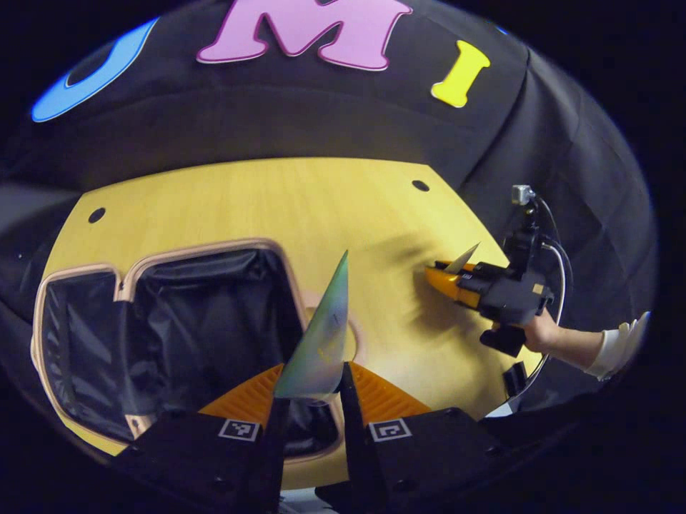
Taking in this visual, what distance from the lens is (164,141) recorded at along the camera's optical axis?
30.5 cm

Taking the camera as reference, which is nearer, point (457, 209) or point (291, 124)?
point (291, 124)

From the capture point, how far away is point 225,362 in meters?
0.232

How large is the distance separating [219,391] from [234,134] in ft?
1.722

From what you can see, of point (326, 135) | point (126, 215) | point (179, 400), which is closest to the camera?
point (179, 400)

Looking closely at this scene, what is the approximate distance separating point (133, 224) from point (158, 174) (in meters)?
0.185

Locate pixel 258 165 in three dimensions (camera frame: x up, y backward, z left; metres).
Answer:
(0.253, -0.485, 0.198)

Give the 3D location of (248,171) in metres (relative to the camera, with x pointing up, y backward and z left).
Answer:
(0.229, -0.466, 0.215)

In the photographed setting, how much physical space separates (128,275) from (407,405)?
1.066ft

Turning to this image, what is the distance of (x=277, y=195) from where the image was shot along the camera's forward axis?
0.446 m

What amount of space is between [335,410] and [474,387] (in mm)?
282

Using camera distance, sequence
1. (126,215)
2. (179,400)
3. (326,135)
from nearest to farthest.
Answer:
(179,400) < (126,215) < (326,135)

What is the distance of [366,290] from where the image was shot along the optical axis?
363mm

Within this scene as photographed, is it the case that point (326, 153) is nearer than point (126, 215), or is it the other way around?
point (126, 215)

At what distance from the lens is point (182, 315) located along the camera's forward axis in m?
0.244

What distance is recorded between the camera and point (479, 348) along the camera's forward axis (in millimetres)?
350

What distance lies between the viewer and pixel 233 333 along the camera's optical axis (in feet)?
0.839

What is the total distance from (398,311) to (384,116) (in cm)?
48.3

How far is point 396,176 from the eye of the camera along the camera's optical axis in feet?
1.968

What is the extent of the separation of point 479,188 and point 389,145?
1.538 feet

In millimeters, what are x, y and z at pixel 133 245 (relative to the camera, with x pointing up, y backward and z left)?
(27, -286, 379)

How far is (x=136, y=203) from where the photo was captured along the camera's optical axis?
0.338m

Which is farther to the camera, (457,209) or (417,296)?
(457,209)
